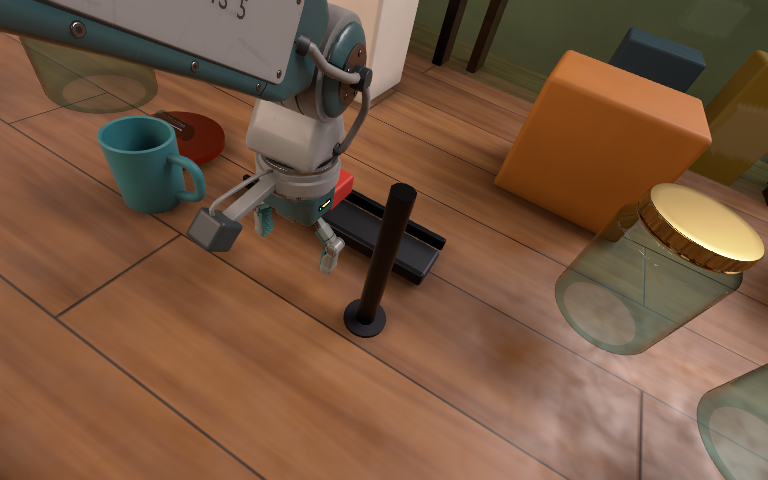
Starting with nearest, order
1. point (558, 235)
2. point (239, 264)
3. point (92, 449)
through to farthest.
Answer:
point (92, 449) < point (239, 264) < point (558, 235)

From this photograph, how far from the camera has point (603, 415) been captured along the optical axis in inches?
14.39

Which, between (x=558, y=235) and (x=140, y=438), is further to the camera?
(x=558, y=235)

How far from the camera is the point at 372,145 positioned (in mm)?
606

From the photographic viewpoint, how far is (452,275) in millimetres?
450

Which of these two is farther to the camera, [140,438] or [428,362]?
[428,362]

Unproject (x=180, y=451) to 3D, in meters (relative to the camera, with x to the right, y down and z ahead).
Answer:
(-0.151, 0.157, 0.278)

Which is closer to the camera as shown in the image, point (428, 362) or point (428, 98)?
point (428, 362)

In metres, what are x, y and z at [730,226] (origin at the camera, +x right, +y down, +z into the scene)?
(0.317, -0.012, 0.343)

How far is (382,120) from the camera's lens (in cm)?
66.6

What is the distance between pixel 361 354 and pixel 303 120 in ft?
0.72

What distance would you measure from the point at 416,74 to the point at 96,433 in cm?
80.8

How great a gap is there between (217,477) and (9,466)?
135mm

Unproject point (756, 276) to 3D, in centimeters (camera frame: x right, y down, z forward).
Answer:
(56.9, 5.6, 57.2)

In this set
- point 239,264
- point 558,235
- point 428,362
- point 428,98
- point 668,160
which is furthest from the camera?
point 428,98

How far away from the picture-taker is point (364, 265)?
1.422 feet

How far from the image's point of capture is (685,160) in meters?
0.45

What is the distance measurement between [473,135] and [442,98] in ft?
0.45

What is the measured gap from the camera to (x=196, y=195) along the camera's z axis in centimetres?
40.9

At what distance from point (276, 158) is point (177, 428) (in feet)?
0.72

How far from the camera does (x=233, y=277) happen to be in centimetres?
38.8

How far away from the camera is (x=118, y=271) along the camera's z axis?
0.37 meters

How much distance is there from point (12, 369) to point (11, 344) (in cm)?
2.4
